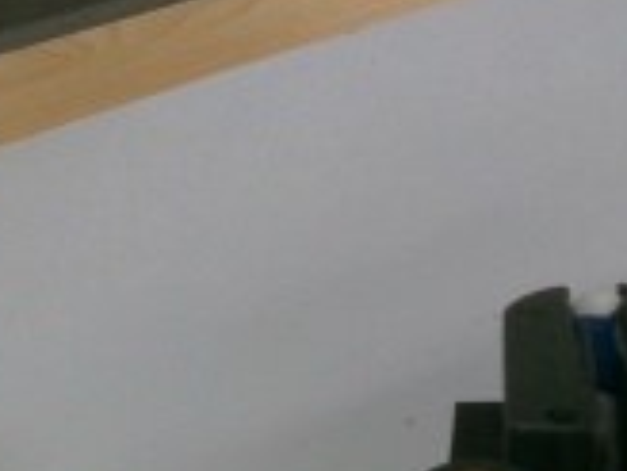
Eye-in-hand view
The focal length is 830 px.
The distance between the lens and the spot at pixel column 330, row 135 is 34.8 centimetres.
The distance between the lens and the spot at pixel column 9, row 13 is 160.1 centimetres.
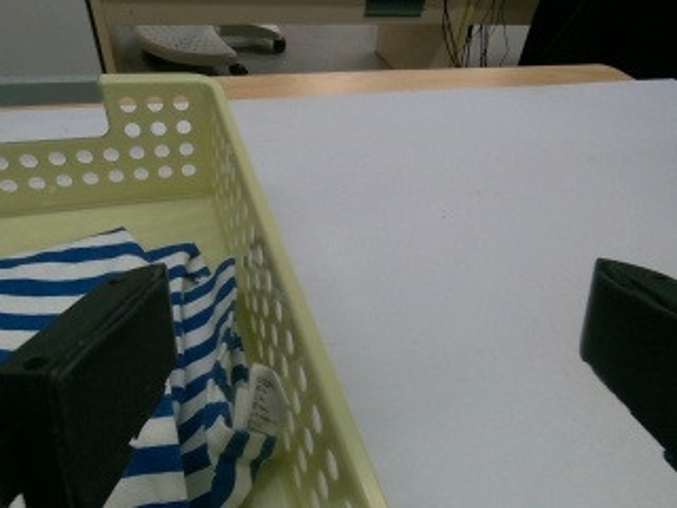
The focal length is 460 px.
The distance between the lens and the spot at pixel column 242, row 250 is 23.0 centimetres.
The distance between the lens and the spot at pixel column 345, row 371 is 23.9 centimetres.
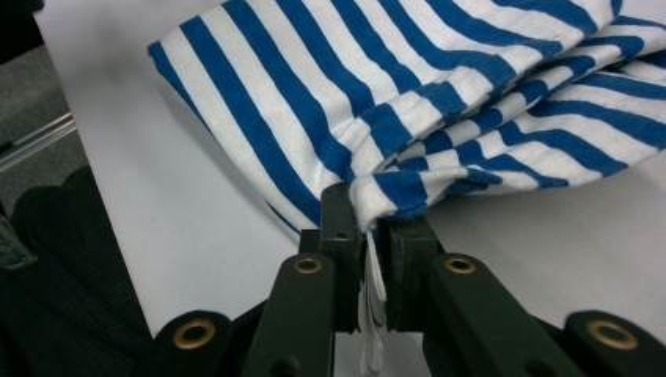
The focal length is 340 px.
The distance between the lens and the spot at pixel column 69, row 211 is 24.3 centimetres.
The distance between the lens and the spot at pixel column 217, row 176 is 14.7 centimetres.
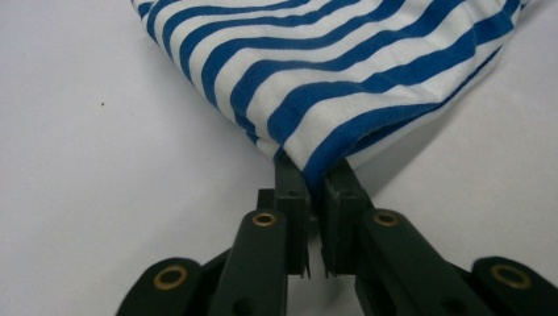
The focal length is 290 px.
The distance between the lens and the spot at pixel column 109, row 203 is 12.3 centimetres.
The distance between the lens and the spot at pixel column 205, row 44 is 9.9 centimetres.
